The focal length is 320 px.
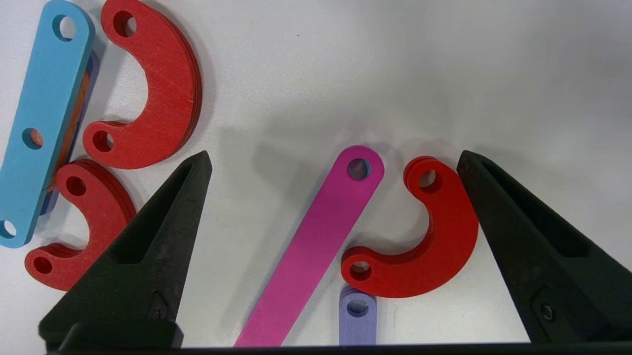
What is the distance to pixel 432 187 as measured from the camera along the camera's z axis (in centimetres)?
13.7

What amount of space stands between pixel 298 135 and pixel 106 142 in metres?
0.090

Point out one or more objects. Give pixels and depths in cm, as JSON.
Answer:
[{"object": "short purple strip", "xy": [357, 315], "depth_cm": 15.3}, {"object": "long pink strip", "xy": [316, 247], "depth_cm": 13.9}, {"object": "red curve", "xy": [434, 247], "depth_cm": 13.9}]

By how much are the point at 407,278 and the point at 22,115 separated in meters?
0.183

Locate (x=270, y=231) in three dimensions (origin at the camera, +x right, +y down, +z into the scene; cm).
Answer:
(-2.0, 2.7, 15.2)

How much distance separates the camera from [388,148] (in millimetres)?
137

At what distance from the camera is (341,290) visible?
0.510 feet

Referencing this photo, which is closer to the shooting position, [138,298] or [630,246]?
[138,298]

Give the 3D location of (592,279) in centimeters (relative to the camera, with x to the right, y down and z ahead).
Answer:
(6.1, 2.3, 6.9)

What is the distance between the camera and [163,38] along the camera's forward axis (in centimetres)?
12.6

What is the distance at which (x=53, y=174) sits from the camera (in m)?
0.146

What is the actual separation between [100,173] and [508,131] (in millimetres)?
181

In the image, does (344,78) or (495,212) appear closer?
(495,212)

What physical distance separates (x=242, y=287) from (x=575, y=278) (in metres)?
0.135

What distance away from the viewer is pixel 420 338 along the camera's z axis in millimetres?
158

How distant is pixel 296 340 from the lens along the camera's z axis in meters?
0.166

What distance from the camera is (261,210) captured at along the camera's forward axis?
15.0 cm
